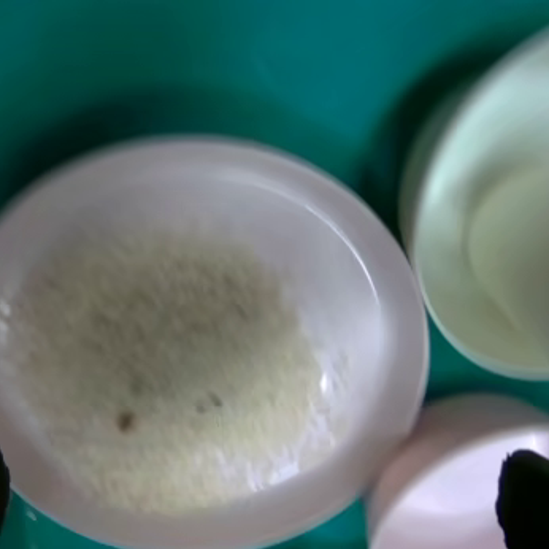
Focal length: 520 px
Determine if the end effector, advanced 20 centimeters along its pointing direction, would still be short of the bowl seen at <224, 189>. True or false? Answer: False
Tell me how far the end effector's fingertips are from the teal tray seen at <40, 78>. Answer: 0.152 meters
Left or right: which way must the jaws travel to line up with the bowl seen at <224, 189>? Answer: Left
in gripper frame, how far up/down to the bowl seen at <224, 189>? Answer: Up by 0.021 meters
